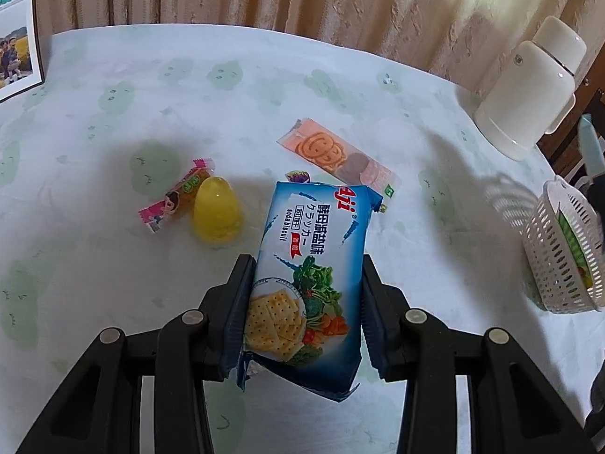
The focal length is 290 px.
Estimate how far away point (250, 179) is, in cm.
23.7
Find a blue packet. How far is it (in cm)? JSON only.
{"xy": [302, 327], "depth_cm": 9.0}
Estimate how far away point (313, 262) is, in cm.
10.3
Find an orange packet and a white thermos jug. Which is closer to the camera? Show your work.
Orange packet: pixel (307, 139), depth ≈ 27.3 cm
White thermos jug: pixel (531, 99), depth ≈ 32.3 cm
Comparison: 27.3 < 32.3
Answer: orange packet
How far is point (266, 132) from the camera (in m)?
0.277
